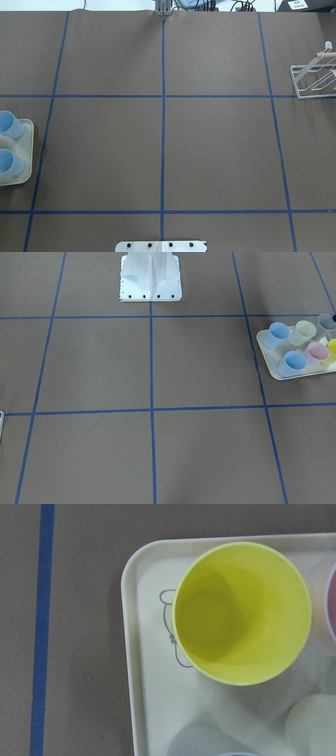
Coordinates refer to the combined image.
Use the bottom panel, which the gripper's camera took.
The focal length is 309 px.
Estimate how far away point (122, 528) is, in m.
0.239
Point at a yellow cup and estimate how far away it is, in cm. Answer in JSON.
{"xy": [241, 612], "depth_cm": 23.7}
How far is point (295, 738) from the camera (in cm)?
23.8
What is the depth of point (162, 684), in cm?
24.7
